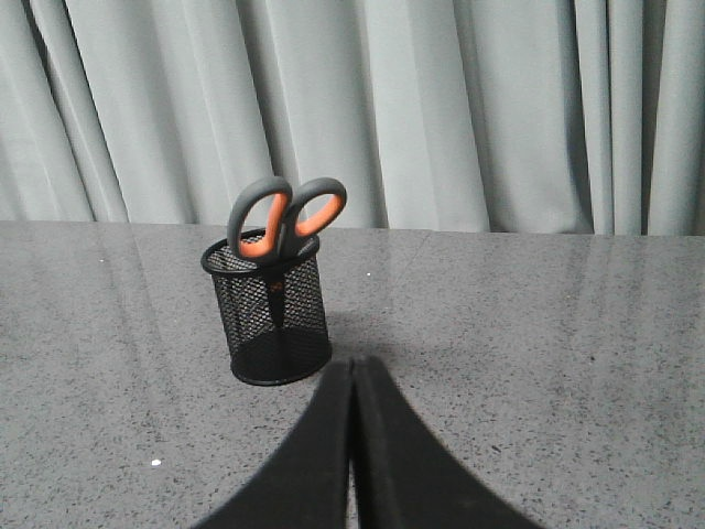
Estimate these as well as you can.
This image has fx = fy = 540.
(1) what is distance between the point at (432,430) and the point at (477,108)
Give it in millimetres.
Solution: 420 millimeters.
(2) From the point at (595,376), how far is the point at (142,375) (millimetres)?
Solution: 343 millimeters.
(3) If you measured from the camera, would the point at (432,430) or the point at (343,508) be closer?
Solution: The point at (343,508).
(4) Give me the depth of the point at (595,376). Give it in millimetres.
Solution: 373 millimeters.
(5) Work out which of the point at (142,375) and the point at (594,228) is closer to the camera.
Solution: The point at (142,375).
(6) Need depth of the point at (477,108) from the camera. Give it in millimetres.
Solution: 637 millimeters.
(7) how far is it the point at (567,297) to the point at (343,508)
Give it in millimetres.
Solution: 458 millimeters.
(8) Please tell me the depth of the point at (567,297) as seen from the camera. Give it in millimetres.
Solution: 481 millimeters.
